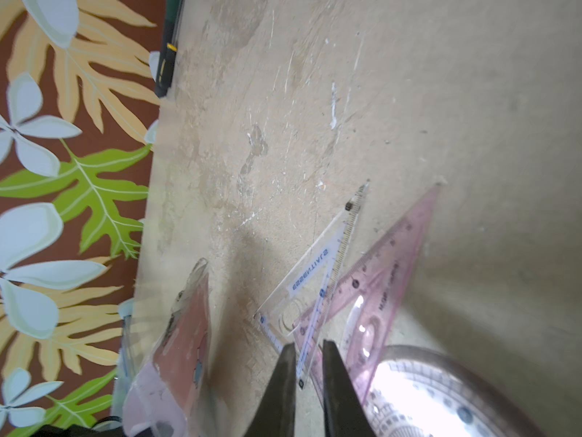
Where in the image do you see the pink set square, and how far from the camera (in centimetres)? (x=378, y=279), 11.7 centimetres
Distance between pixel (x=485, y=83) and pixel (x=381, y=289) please I get 8.9 centimetres.
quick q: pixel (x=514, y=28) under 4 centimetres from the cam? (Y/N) N
